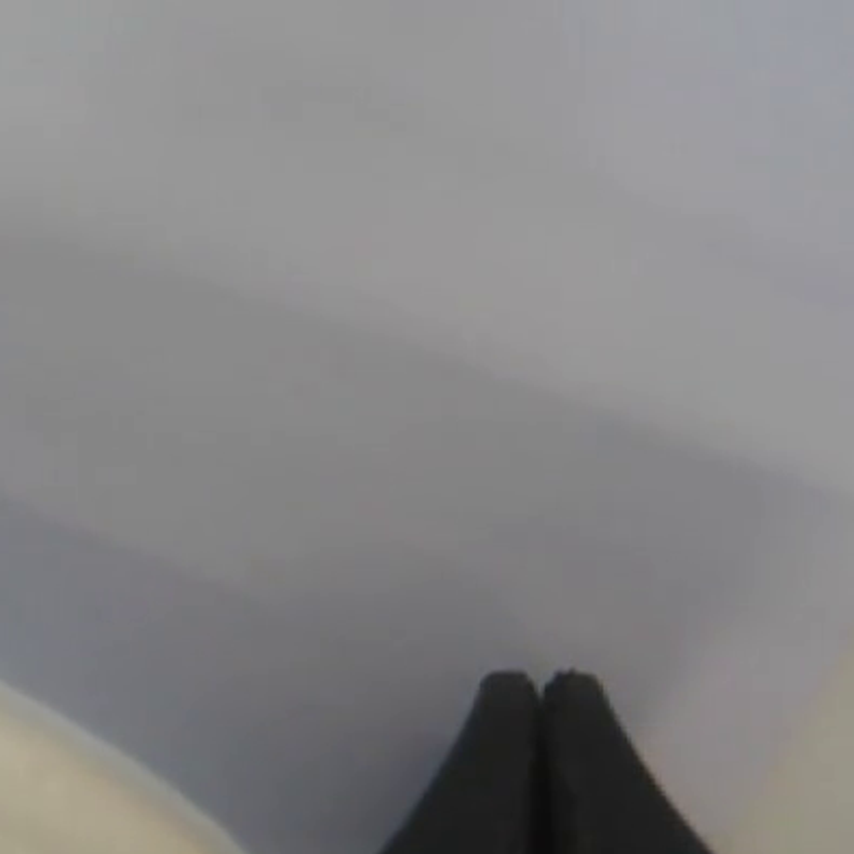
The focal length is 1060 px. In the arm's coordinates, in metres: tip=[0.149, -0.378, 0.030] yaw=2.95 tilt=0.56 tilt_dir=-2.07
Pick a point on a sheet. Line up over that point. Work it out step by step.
Sheet: at (485, 325)
Going straight down, the gripper lands at: (518, 744)
Gap right in the image ≈ -0.004 m
Gap up in the image ≈ 0.054 m
Image right, in the arm's axes = (cos(yaw), sin(yaw)) = (cos(2.95), sin(2.95)) = (-0.982, 0.190)
Image up, in the arm's axes = (-sin(yaw), cos(yaw)) = (-0.190, -0.982)
Move = gap right × image right + gap up × image up = -0.004 × (-0.982, 0.190) + 0.054 × (-0.190, -0.982) = (-0.006, -0.054) m
Goal = tip + move = (0.149, -0.378) + (-0.006, -0.054) = (0.143, -0.432) m
Distance to move = √((-0.006)² + (-0.054)²) = 0.054 m
Lined up before the move (within 0.02 m)? 0.054 ≥ 0.02, so no
